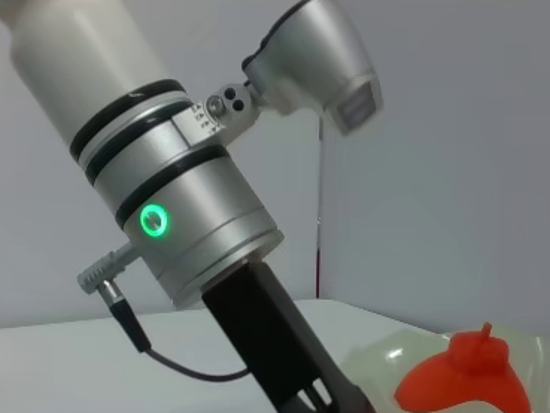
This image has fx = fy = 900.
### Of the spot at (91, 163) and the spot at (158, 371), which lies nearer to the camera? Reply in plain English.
In the depth comparison of the spot at (91, 163) and the spot at (158, 371), the closer one is the spot at (91, 163).

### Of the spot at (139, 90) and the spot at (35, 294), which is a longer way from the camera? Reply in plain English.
Of the spot at (139, 90) and the spot at (35, 294), the camera is farther from the spot at (35, 294).

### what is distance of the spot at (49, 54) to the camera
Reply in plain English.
The camera is separated from the spot at (49, 54) by 38.5 centimeters.

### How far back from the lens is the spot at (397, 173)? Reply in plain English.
The estimated depth of the spot at (397, 173) from the camera is 95.3 centimeters.

